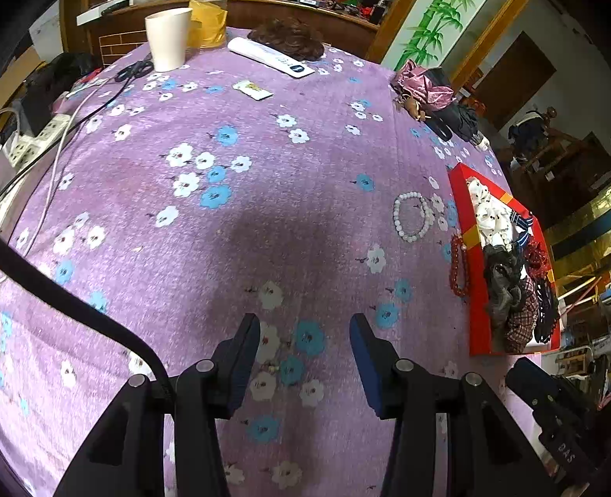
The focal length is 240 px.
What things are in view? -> There is a purple floral tablecloth, a cup, a white tube, a beaded bracelet, cables, a red box of fabric items and black gripper fingers.
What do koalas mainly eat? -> Eucalyptus leaves
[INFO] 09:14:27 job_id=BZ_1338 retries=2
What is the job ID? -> The job ID is BZ_1338.
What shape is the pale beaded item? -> A round ring
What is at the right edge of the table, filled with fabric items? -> It is an open red box.
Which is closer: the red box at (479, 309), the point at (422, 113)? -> red box at (479, 309)
